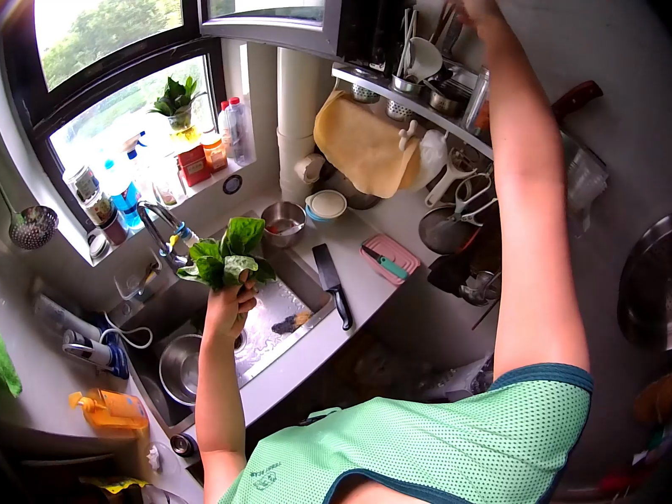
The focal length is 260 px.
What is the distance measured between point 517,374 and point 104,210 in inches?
33.22

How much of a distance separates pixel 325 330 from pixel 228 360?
366 millimetres

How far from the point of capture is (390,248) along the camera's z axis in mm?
817

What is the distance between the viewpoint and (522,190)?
17.8 cm

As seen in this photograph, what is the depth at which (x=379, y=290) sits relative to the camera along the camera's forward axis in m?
0.768

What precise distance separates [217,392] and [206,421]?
0.055 m

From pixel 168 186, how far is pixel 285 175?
0.371m

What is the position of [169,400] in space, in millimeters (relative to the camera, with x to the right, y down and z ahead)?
(-574, 524, 650)

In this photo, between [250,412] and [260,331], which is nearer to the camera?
[250,412]

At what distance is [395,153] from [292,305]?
2.111 feet

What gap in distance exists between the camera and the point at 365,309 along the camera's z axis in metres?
0.722

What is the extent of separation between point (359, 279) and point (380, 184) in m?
0.320

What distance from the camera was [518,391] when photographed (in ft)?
0.427

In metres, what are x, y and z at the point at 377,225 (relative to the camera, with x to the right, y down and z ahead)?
(0.141, -0.090, 0.868)

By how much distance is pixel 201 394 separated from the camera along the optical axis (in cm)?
29.8

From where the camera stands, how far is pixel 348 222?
0.874 metres

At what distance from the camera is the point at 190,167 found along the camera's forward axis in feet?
2.237

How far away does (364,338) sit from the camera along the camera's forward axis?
144.3 centimetres

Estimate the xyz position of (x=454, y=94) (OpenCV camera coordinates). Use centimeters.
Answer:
(24.4, -31.8, 41.4)
